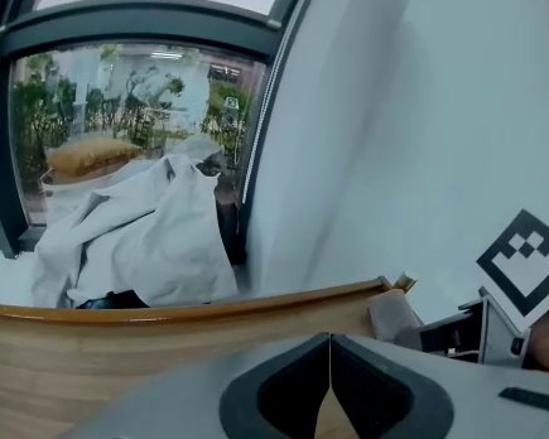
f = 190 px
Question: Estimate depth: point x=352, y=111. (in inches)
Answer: Looks like 10.7 inches.

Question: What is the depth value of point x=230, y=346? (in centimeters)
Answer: 15.3 centimeters from the camera.

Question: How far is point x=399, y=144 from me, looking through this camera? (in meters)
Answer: 0.228 meters, roughly.

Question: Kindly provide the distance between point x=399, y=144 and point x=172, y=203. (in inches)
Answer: Around 14.8 inches, point to point.

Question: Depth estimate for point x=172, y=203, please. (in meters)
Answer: I'd estimate 0.334 meters.

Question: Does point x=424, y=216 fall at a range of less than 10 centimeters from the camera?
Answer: no

